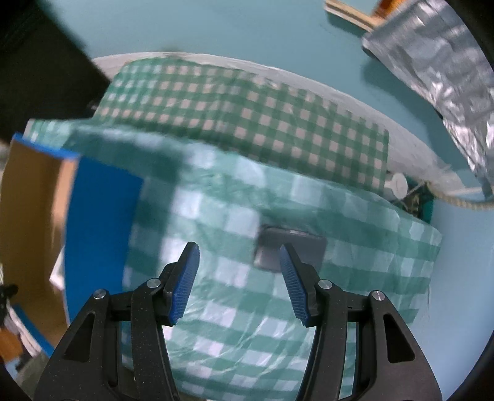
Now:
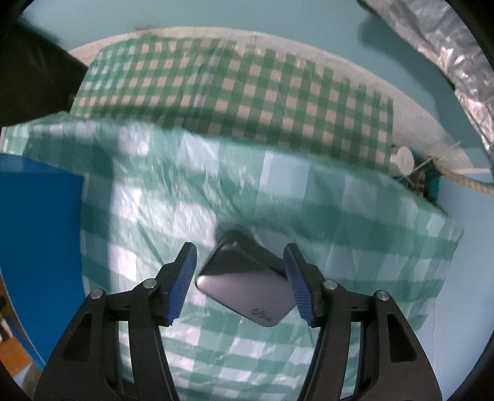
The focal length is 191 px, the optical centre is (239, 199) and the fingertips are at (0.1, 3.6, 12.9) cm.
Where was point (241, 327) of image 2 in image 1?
[270, 306]
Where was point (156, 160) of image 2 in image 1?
[218, 173]
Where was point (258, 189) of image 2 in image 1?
[290, 199]
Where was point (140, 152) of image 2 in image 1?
[204, 165]
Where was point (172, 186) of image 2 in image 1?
[230, 194]
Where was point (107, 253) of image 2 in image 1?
[159, 245]
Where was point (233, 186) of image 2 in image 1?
[273, 196]
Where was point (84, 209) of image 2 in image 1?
[140, 207]
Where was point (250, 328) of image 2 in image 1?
[277, 306]
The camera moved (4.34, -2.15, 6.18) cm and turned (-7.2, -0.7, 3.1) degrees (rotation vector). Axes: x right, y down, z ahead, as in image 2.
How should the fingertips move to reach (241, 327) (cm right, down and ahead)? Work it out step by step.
In image 1: (270, 306)
Lens distortion: too large to triangulate
Estimated depth ≈ 15.1 cm
Right of the camera ≈ 0.2 cm
Down from the camera ≈ 12.1 cm
From the fingertips = (right, down, depth) - fingertips = (0.2, 12.1, 15.1) - (0.1, 3.6, 12.9) = (0.1, 8.5, 2.2) cm
Between the fingers? no
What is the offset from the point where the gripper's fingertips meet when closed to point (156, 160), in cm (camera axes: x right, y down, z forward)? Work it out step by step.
In image 1: (218, 173)
Lens distortion: too large to triangulate
Estimated depth ≈ 14.3 cm
Right of the camera ≈ -6.7 cm
Down from the camera ≈ -3.2 cm
From the fingertips = (right, down, depth) - fingertips = (-6.7, -3.2, 14.3) - (0.1, 3.6, 12.9) = (-6.8, -6.8, 1.4) cm
Between the fingers? no
